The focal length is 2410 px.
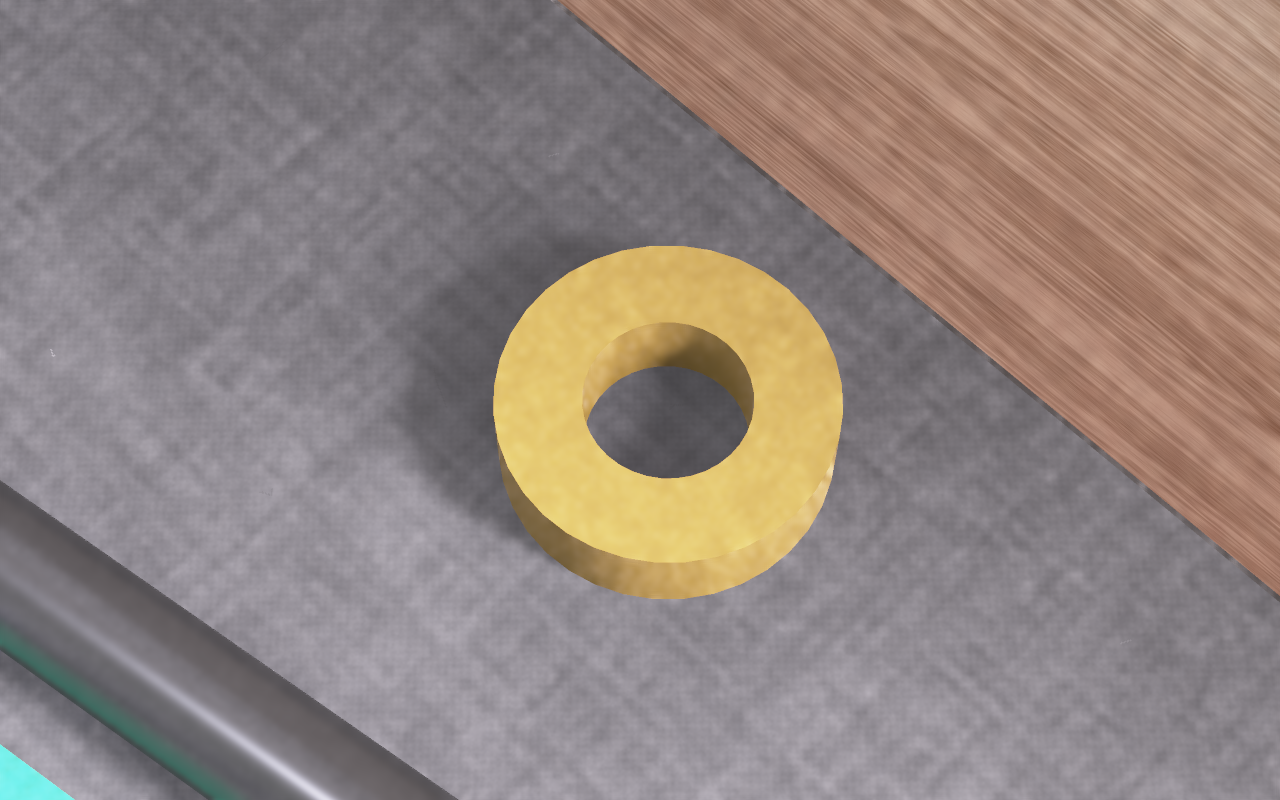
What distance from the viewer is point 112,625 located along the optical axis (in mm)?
421

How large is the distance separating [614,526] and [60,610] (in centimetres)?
9.9

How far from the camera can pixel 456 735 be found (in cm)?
44.0

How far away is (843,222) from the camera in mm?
665

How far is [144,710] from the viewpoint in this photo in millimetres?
417

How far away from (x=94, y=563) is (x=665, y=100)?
0.501ft

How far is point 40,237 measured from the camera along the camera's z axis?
1.585 ft

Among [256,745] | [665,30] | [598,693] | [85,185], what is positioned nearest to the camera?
[256,745]

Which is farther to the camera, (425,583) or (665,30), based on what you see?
(665,30)

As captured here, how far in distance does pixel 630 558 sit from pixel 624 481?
1.5cm

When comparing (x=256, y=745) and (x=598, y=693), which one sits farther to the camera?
(x=598, y=693)

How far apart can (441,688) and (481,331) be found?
0.074 m

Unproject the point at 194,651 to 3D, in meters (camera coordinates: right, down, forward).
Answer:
(-0.078, 0.044, 0.421)

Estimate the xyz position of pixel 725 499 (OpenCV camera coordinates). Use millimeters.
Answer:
(16, 18, 439)

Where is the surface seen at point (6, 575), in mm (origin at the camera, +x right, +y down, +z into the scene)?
(-112, 31, 425)

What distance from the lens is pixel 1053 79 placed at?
1.759 ft

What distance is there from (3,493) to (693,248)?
0.136 m

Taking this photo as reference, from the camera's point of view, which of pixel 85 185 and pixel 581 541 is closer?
pixel 581 541

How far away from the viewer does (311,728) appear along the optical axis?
0.415 m

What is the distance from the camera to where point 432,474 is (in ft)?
1.515

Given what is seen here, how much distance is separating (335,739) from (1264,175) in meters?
0.228

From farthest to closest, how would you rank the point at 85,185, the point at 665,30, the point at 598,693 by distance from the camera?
1. the point at 665,30
2. the point at 85,185
3. the point at 598,693

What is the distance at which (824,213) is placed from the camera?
2.199 feet
